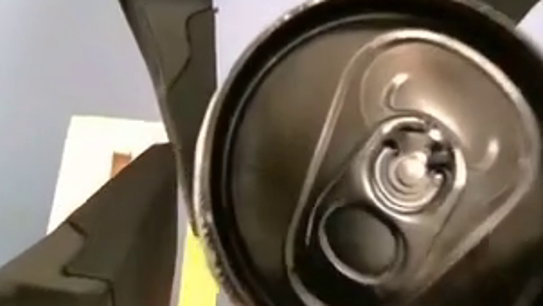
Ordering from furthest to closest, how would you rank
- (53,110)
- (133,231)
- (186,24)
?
(53,110) → (186,24) → (133,231)

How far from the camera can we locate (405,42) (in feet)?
0.287

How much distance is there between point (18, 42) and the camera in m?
0.452

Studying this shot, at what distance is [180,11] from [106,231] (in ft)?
0.216

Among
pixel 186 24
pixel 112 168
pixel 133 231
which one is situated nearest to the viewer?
pixel 133 231

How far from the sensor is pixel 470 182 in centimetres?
8.3

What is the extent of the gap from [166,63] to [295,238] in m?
0.062

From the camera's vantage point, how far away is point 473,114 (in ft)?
0.279

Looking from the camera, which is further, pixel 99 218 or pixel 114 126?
pixel 114 126

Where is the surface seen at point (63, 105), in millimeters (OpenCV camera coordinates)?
(-151, -36, 440)

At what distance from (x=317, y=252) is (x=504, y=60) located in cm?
4.1

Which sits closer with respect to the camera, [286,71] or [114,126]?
[286,71]

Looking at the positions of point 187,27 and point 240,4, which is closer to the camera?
point 187,27

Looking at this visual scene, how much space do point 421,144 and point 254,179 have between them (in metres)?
0.025

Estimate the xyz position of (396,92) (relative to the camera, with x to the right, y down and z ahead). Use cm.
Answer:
(1.9, -0.9, 8.6)

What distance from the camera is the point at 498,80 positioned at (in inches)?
3.36

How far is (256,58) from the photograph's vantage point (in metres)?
0.086

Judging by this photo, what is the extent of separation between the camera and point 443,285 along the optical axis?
0.275ft

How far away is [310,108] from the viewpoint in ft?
0.288

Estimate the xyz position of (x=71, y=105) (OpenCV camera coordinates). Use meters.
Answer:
(-0.147, -0.036, 0.441)

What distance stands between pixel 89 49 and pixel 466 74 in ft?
1.361

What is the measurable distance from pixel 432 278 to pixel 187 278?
0.616 feet

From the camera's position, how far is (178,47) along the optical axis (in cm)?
13.1
